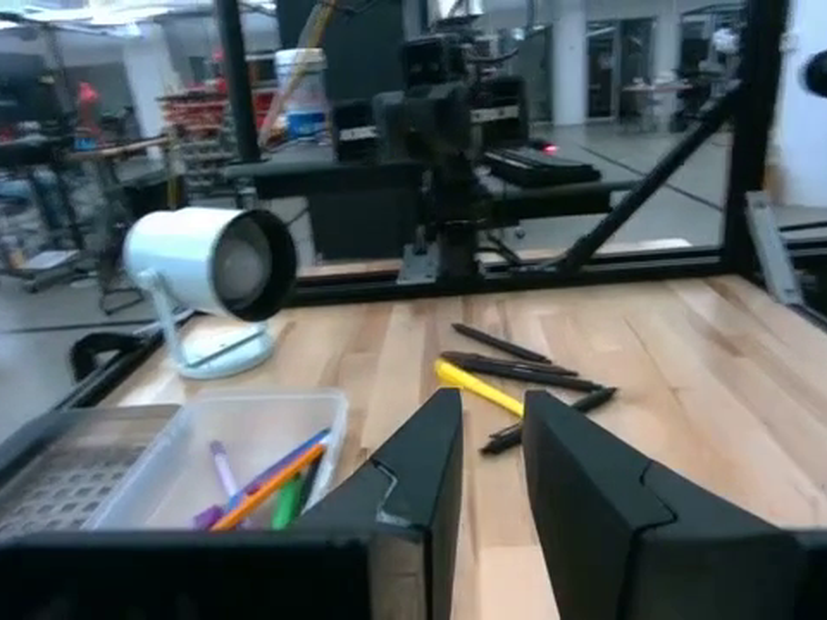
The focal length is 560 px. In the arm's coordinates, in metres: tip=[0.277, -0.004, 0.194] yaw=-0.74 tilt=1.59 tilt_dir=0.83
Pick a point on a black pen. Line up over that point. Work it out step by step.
Black pen: pixel (507, 438)
Where the gripper would land: below the picture
Offset right in the picture ≈ 0.027 m
Offset up in the picture ≈ 0.276 m
Picture right, in the arm's axes = (cos(yaw), sin(yaw)) = (cos(-0.74), sin(-0.74)) = (0.738, -0.674)
Picture up, in the arm's axes = (-sin(yaw), cos(yaw)) = (0.674, 0.738)
Move = offset right · picture right + offset up · picture up = 0.027 · (0.738, -0.674) + 0.276 · (0.674, 0.738) = (0.206, 0.185) m
Target = tip + move = (0.277, -0.004) + (0.206, 0.185) = (0.483, 0.181) m
Distance to move = √(0.206² + 0.185²) = 0.277 m
Already lined up (within 0.02 m)? 0.277 ≥ 0.02, so no
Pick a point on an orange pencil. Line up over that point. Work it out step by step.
Orange pencil: pixel (300, 464)
Where the gripper would land: below the picture
Offset right in the picture ≈ -0.122 m
Offset up in the picture ≈ 0.239 m
Picture right, in the arm's axes = (cos(yaw), sin(yaw)) = (cos(-0.74), sin(-0.74)) = (0.738, -0.674)
Picture up, in the arm's axes = (-sin(yaw), cos(yaw)) = (0.674, 0.738)
Move = offset right · picture right + offset up · picture up = -0.122 · (0.738, -0.674) + 0.239 · (0.674, 0.738) = (0.071, 0.259) m
Target = tip + move = (0.277, -0.004) + (0.071, 0.259) = (0.348, 0.255) m
Distance to move = √(0.071² + 0.259²) = 0.269 m
Already lined up (within 0.02 m)? 0.269 ≥ 0.02, so no
